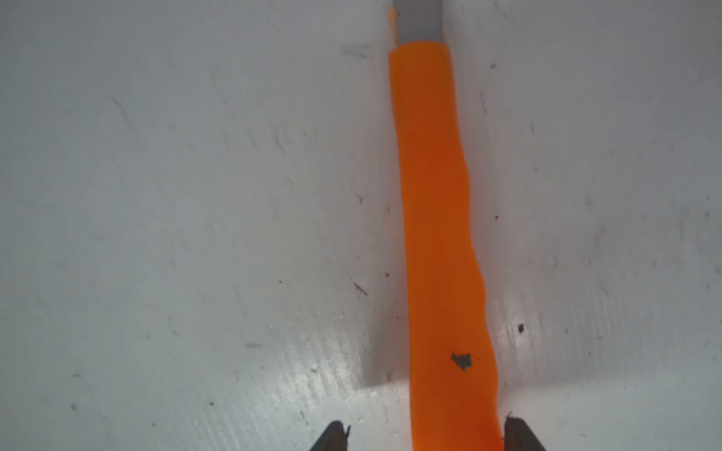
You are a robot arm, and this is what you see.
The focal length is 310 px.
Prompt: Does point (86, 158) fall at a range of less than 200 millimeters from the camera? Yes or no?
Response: yes

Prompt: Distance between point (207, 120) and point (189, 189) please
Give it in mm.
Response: 19 millimeters

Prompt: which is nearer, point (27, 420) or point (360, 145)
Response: point (360, 145)

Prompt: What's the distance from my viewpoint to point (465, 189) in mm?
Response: 80 millimeters

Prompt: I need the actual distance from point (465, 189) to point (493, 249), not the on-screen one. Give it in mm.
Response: 23 millimeters

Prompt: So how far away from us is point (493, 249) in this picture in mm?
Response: 91 millimeters

